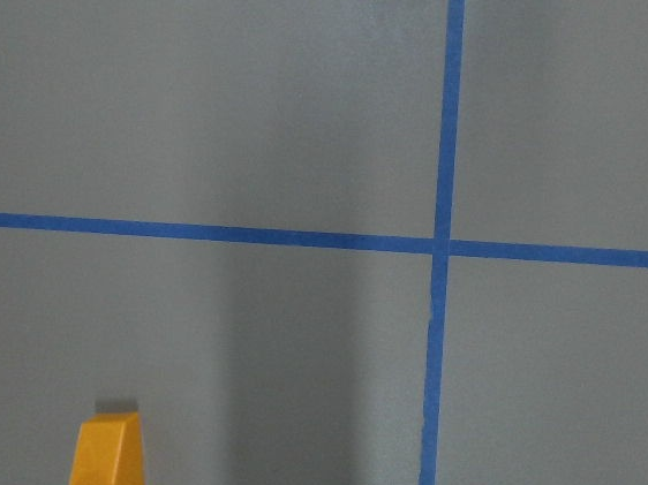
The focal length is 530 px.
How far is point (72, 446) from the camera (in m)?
0.37
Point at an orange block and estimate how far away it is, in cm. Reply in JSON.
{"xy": [107, 462], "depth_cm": 33.2}
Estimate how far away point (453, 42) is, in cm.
33.2
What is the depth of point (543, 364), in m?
0.33
